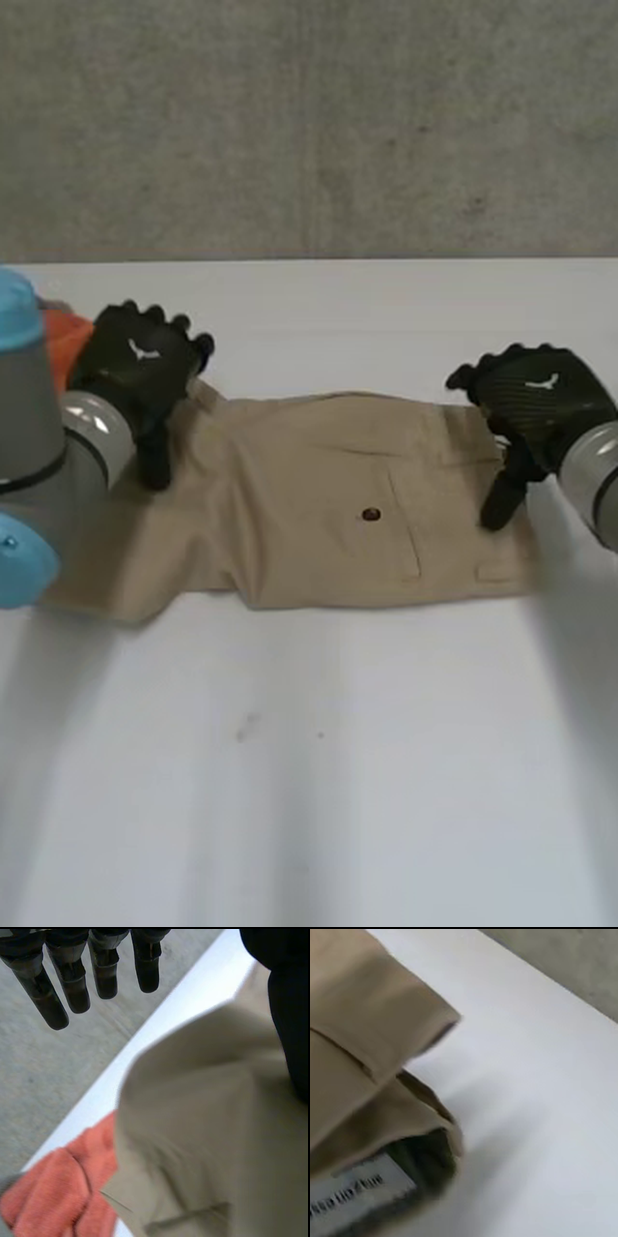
Out of the spot at pixel 451,995 and the spot at pixel 487,932, which one is the farther away?
(A) the spot at pixel 451,995 (B) the spot at pixel 487,932
Answer: B
I need the actual distance from the spot at pixel 591,1007 to the spot at pixel 444,995, not the on-screen one.
(A) 0.12 m (B) 0.08 m (C) 0.17 m
Answer: C
The spot at pixel 444,995: less than 0.3 m from camera?
(A) No (B) Yes
Answer: A
Give me the range from the camera to the spot at pixel 598,957.
(A) 5.18 m (B) 0.56 m (C) 2.46 m (D) 1.17 m
Answer: B
how about the spot at pixel 505,931, is it farther than 0.3 m from the camera
(A) Yes (B) No
Answer: A
What's the camera's distance to the spot at pixel 576,962?
(A) 1.42 m (B) 0.36 m (C) 0.90 m (D) 0.57 m
Answer: D
What's the depth to the spot at pixel 591,1007?
(A) 0.30 m (B) 0.15 m (C) 0.57 m
Answer: C
